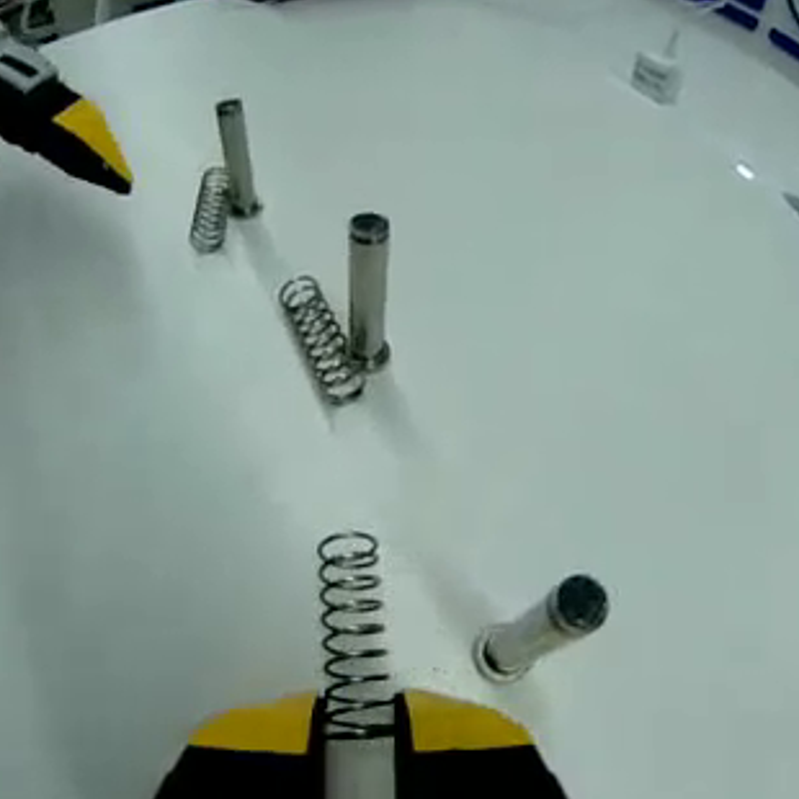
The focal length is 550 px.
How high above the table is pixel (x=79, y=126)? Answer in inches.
It's 2.7 inches up.

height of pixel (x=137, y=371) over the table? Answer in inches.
It's 0.0 inches up.

